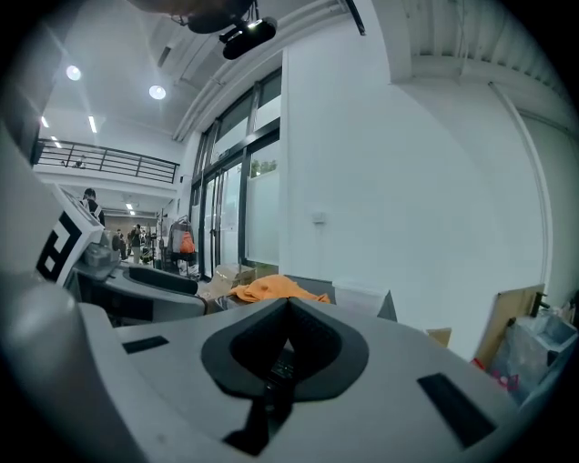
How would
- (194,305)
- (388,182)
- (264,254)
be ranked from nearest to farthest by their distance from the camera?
(194,305) < (388,182) < (264,254)

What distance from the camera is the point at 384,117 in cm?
74.6

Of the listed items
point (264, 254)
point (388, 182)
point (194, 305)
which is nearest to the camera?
point (194, 305)

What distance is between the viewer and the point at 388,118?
732mm

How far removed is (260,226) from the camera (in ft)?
6.053

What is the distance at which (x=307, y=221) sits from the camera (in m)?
1.117

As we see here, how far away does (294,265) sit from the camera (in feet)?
3.839

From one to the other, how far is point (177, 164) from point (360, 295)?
5.498 metres

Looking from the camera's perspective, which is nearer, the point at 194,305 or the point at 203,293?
the point at 194,305

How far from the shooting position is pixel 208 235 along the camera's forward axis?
2.712 meters

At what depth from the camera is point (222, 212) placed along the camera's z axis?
2439 millimetres

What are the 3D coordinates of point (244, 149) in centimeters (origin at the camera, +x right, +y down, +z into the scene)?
(-77.4, -141.0, 209.9)

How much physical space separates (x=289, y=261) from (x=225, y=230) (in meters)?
1.653

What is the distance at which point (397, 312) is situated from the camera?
2.309ft

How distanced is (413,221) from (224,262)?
2649 millimetres

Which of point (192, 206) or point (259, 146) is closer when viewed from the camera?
point (259, 146)

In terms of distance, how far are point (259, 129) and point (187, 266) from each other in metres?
3.147

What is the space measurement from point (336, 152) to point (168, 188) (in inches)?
188.19

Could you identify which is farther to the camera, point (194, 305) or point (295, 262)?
point (295, 262)

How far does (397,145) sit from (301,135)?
84.4cm

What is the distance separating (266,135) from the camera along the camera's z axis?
181.8cm

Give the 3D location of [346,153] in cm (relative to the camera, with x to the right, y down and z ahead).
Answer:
(44.0, -60.4, 93.6)

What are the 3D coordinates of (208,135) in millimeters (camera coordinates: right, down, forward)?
(-2471, -2966, 3349)
